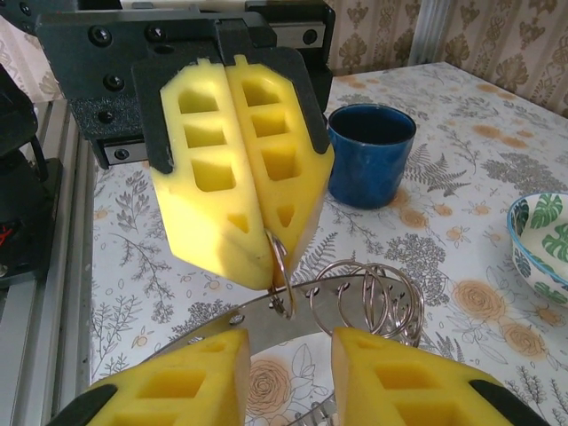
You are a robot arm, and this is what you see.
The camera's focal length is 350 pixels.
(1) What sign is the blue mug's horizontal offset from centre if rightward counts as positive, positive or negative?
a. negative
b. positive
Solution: b
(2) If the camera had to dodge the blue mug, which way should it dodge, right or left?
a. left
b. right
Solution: a
